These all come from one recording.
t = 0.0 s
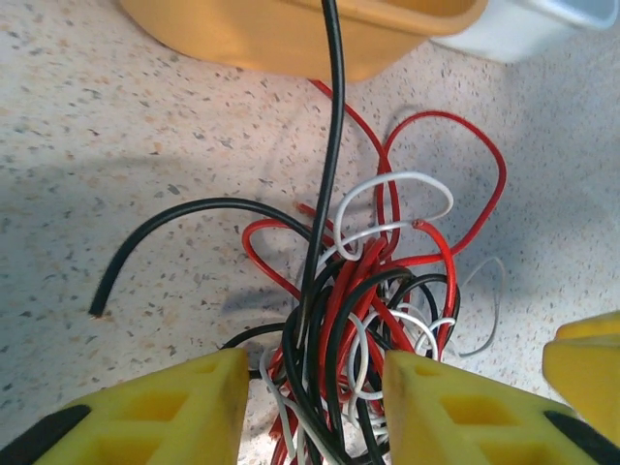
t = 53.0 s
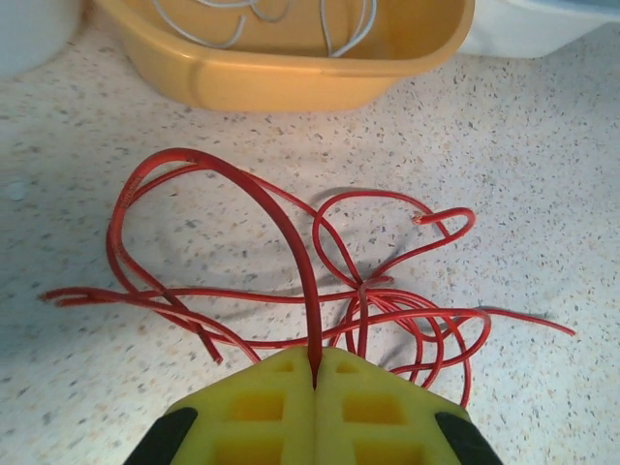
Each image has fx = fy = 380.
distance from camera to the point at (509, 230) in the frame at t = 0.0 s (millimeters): 252
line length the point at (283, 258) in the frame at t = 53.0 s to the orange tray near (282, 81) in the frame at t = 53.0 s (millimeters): 85
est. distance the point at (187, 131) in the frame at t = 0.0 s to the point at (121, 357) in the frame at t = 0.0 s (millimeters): 90
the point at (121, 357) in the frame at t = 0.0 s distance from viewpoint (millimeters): 128
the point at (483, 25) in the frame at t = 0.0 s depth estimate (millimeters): 219
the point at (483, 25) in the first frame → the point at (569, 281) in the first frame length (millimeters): 191
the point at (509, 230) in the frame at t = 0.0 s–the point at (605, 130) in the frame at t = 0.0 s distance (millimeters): 206
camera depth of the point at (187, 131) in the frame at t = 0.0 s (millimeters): 156
